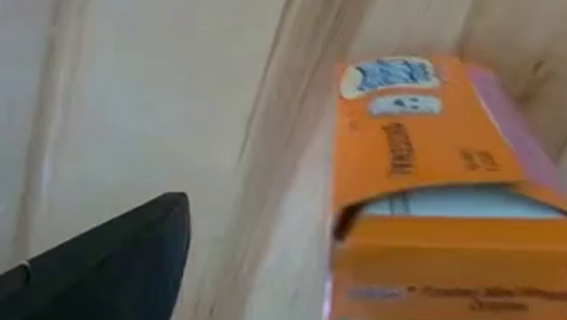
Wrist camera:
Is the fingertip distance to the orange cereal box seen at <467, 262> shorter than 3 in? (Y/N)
Y
